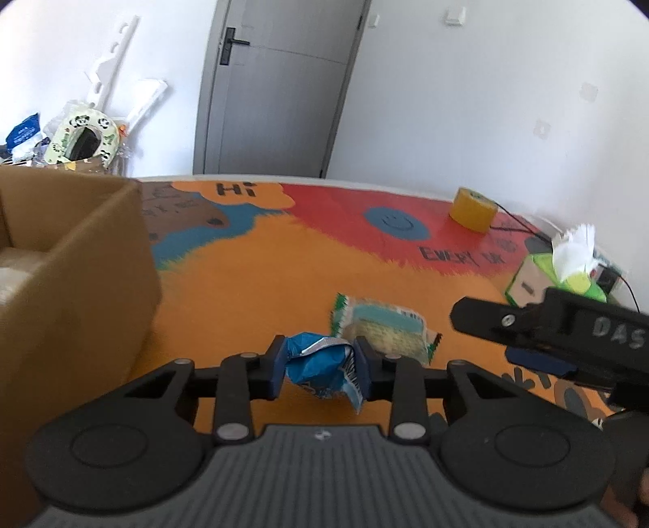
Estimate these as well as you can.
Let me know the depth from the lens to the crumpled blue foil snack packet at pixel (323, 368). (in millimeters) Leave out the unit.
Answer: 135
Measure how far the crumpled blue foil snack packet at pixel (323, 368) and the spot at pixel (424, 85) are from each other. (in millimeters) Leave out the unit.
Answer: 1259
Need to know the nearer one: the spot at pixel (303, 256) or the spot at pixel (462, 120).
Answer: spot at pixel (303, 256)
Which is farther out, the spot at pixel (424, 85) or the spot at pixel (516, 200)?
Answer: spot at pixel (424, 85)
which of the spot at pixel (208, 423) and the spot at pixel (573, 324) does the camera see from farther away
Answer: spot at pixel (208, 423)
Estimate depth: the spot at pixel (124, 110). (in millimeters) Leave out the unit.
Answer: 1196
